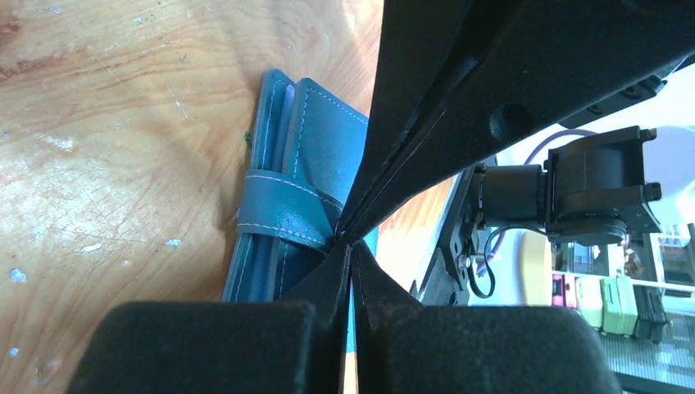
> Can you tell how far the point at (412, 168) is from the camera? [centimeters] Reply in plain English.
The point at (412, 168) sits 9.3 cm from the camera.
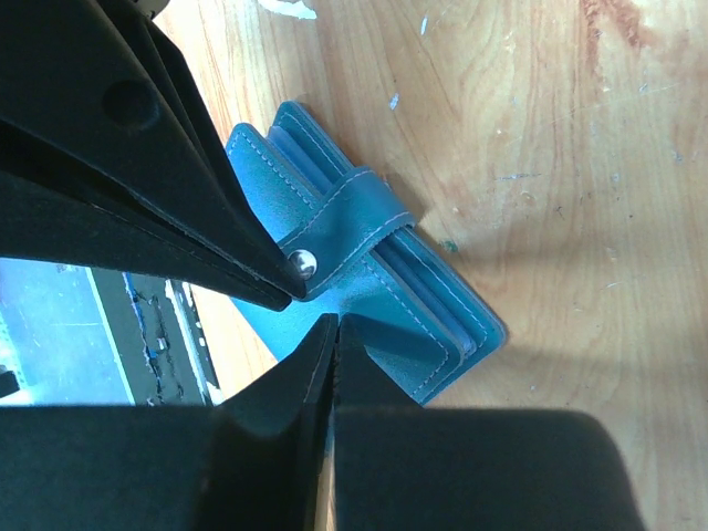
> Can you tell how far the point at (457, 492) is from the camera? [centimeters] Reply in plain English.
The point at (457, 492) sits 3.0 cm from the camera.
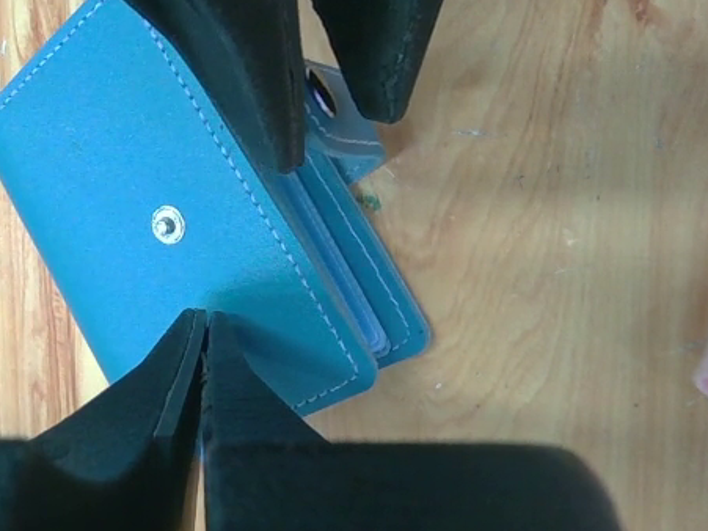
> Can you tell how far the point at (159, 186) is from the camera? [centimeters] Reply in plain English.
The point at (159, 186) sits 14.5 cm from the camera.
